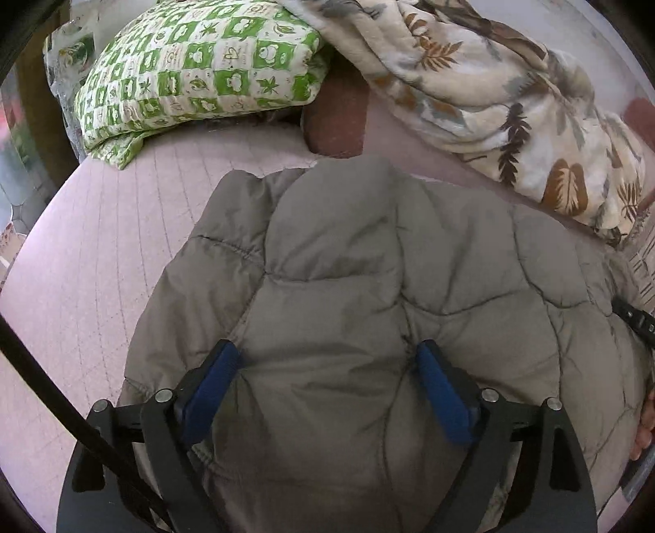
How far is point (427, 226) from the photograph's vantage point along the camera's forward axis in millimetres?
127

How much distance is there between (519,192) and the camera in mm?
317

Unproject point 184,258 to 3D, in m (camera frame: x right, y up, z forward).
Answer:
(-0.082, 0.009, 0.129)

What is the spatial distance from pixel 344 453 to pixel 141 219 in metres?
0.314

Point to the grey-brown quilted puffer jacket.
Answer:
[348, 287]

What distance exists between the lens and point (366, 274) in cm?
12.1

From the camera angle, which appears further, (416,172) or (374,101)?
(416,172)

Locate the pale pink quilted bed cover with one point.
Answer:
(102, 254)

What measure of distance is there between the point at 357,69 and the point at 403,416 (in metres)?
0.378

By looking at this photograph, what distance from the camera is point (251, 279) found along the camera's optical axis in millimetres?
126

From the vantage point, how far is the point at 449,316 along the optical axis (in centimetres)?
11.3

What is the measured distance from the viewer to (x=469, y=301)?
113 millimetres

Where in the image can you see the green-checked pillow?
(196,69)

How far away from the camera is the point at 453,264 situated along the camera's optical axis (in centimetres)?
11.8

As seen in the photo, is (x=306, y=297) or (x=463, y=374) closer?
(x=463, y=374)

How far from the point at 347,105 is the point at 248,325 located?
33.8cm

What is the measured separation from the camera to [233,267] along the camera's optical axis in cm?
12.6

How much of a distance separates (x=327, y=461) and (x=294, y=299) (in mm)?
75

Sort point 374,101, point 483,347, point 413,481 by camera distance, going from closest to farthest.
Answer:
1. point 413,481
2. point 483,347
3. point 374,101

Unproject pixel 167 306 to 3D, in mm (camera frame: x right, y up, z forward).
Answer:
(-83, -17, 112)
